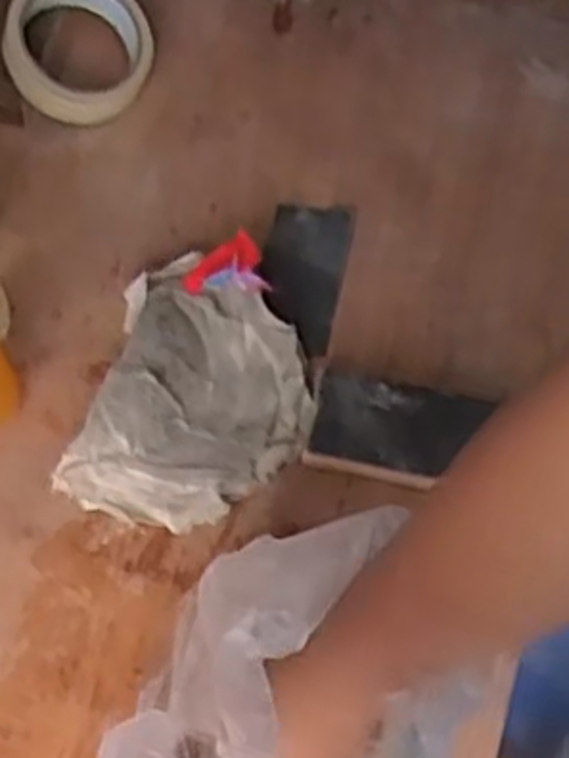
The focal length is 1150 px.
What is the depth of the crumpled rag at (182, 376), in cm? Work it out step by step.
Endpoints: (246, 276), (146, 524)
Physical span ≈ 16.4 cm
Apparent span = sqrt((246 - 146)^2 + (524 - 276)^2) = 267 px
Depth = focal length * physical span / apparent span = 1150 * 16.4 / 267 = 70.6 cm
